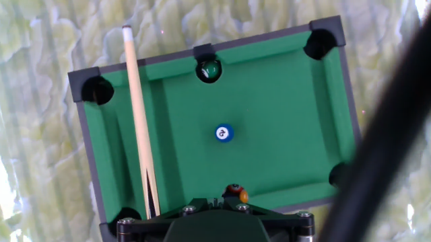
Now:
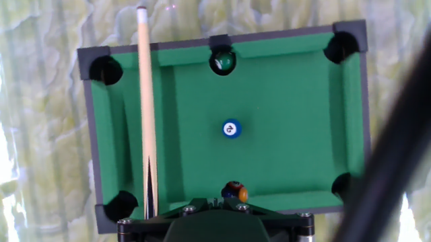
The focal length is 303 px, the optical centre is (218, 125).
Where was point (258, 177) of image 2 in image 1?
[254, 174]
